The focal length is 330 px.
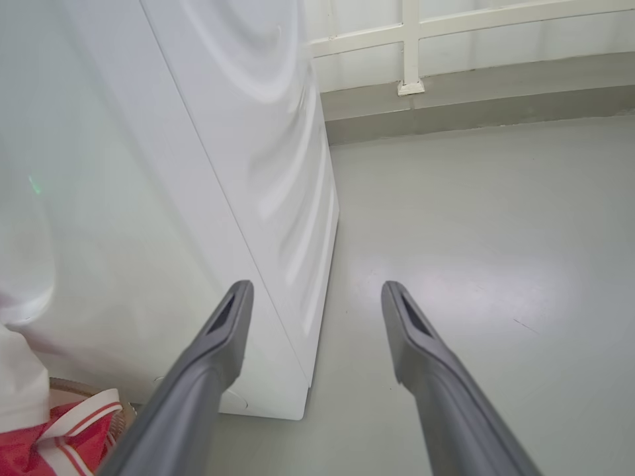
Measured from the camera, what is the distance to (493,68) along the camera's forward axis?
965mm

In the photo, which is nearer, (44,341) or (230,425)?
(44,341)

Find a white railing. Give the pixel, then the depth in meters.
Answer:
(412,45), 0.825 meters

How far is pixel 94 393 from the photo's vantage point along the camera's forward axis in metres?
0.319

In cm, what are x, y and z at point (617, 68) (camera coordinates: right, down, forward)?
(76.2, -43.1, 81.6)

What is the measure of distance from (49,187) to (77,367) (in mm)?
272

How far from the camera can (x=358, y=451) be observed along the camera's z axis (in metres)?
0.357

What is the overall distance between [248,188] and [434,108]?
0.742 meters

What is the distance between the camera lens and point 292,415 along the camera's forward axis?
357 mm

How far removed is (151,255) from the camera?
0.626 feet

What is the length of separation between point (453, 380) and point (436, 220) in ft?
1.952

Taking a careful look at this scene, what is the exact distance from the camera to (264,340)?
0.898 ft

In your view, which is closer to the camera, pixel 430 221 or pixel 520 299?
pixel 520 299

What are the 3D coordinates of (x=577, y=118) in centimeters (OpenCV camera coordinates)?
(63.7, -29.5, 80.2)

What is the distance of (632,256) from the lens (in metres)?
0.480

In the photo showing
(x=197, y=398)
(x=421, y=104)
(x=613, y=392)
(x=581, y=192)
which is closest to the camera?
(x=197, y=398)

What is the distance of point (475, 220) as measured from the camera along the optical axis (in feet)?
1.988

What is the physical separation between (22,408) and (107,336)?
0.083 metres
